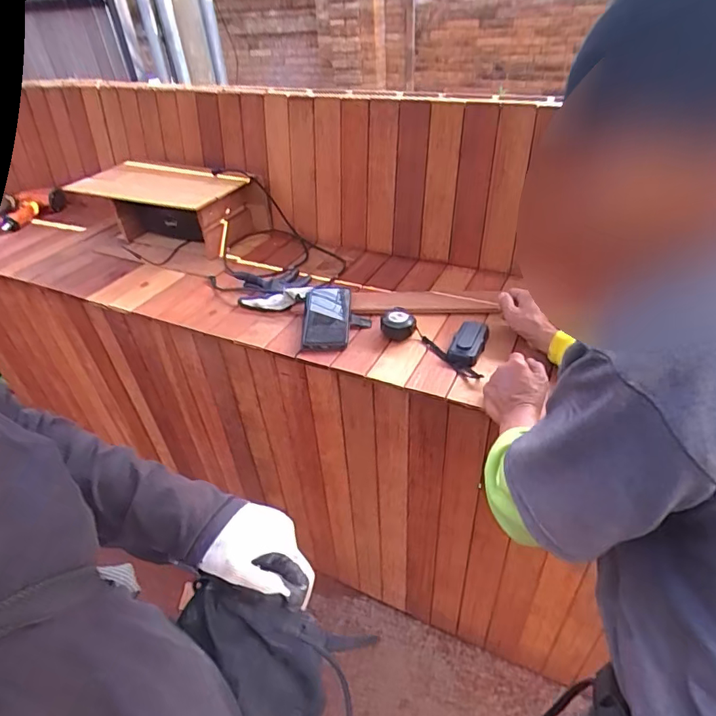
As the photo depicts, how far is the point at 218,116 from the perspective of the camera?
1.212 m

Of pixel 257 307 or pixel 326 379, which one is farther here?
pixel 257 307

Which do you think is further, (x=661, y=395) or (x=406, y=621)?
(x=406, y=621)

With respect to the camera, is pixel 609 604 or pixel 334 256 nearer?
pixel 609 604

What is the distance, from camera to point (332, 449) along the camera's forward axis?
0.998 meters

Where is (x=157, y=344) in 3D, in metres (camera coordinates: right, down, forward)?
(-0.446, -0.030, 1.078)

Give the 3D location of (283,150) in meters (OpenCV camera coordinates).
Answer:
(-0.183, -0.510, 1.194)

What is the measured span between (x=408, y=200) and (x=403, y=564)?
32.91 inches

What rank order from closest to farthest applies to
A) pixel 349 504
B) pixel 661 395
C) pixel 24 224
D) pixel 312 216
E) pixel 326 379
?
1. pixel 661 395
2. pixel 326 379
3. pixel 349 504
4. pixel 312 216
5. pixel 24 224

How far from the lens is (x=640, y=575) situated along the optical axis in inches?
14.44

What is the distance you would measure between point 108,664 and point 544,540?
0.311 m

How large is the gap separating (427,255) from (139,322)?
0.663m

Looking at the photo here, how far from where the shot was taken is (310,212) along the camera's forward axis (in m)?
1.218

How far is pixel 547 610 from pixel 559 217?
80.2 cm

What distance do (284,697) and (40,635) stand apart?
31.2 centimetres

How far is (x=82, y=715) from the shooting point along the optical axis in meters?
0.220

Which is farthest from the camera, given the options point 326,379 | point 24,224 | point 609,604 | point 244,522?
point 24,224

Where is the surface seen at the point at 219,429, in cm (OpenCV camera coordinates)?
(-33.2, 17.2, 116.3)

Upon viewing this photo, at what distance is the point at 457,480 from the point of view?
2.870 ft

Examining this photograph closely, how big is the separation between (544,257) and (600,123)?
1.687ft

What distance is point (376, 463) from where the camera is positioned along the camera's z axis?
95.9 centimetres

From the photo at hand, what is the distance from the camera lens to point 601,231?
0.988 meters

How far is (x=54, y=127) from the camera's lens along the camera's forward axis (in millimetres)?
1457
